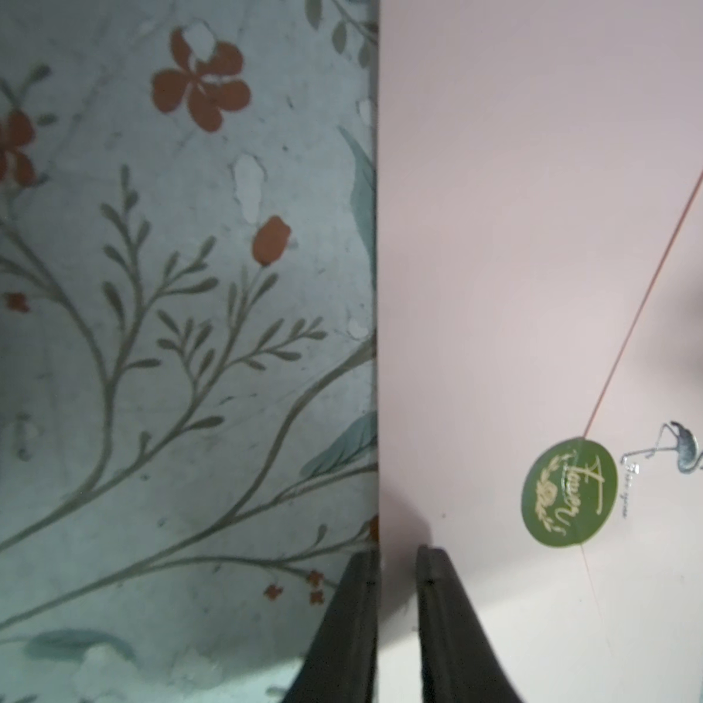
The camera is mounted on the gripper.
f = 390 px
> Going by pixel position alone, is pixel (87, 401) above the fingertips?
Yes.
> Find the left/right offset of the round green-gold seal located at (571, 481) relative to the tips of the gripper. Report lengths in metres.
Right by 0.041 metres.
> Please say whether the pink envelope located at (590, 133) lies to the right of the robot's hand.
Yes.
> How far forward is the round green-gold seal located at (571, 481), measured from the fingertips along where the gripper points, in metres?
0.013 metres.
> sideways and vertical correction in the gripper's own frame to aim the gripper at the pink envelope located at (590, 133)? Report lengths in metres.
Right by 0.040 metres, then up by 0.089 metres.
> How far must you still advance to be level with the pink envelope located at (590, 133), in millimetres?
36 millimetres.
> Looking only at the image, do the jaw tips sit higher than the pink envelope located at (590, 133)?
No.
